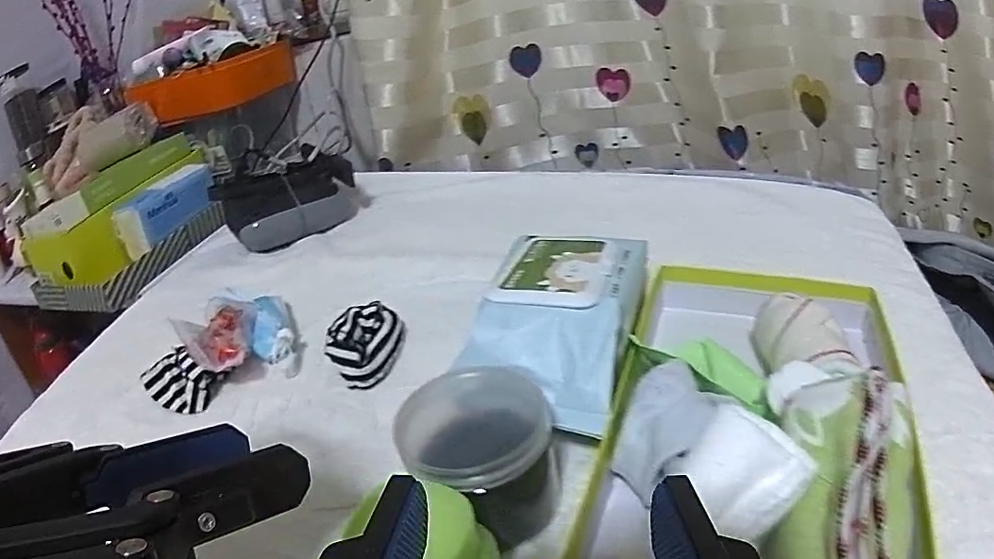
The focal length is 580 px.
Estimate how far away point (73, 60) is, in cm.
89.3
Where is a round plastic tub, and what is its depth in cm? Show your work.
Location: (477, 429)
Edges: (422, 387), (557, 495)
Span in pixels = √((557 - 422)² + (495 - 387)²) = 173 px
True span ≈ 8.0 cm
Distance = focal length · true span / span in pixels = 580 · 8.0 / 173 = 26.8 cm
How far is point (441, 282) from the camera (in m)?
0.469
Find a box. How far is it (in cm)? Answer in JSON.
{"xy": [686, 301], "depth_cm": 38.9}
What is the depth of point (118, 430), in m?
0.355
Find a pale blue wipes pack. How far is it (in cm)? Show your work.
Location: (565, 347)
Edges: (481, 302), (626, 342)
Span in pixels = √((626 - 481)² + (342 - 302)²) = 150 px
True span ≈ 7.8 cm
Distance = focal length · true span / span in pixels = 580 · 7.8 / 150 = 30.2 cm
